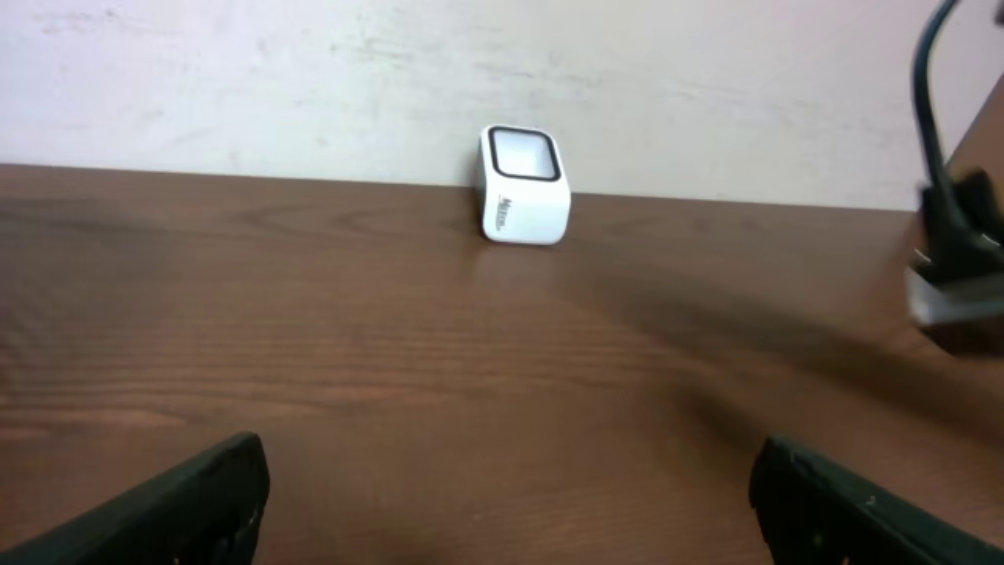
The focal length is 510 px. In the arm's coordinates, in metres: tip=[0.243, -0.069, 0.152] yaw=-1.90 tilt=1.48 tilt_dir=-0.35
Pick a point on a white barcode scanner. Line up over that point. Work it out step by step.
White barcode scanner: pixel (524, 195)
Spot straight below the gripper: below the image
Offset right in the image ≈ 0.039 m
Offset up in the image ≈ 0.405 m
Image right, in the arm's axes = (cos(yaw), sin(yaw)) = (cos(-1.90), sin(-1.90)) = (-0.323, -0.946)
Image up, in the arm's axes = (-sin(yaw), cos(yaw)) = (0.946, -0.323)
Move = offset right × image right + offset up × image up = 0.039 × (-0.323, -0.946) + 0.405 × (0.946, -0.323) = (0.371, -0.168) m
Goal = tip + move = (0.243, -0.069) + (0.371, -0.168) = (0.614, -0.237) m
Distance to move = √(0.371² + (-0.168)²) = 0.407 m
Already lined up (within 0.02 m)? 0.407 ≥ 0.02, so no
